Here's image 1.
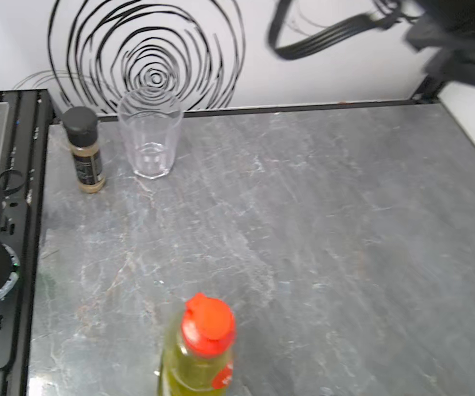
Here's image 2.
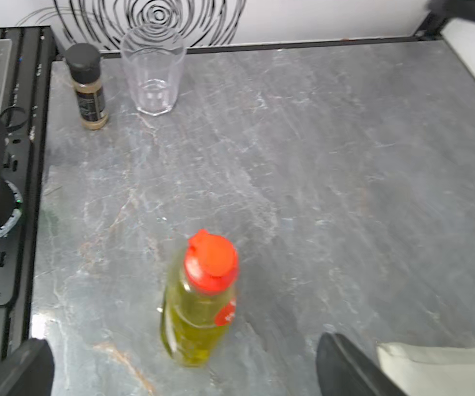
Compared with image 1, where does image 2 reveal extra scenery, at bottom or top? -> Bottom.
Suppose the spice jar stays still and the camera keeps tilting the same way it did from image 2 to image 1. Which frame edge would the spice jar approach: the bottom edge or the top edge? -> The bottom edge.
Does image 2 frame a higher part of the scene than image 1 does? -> No.
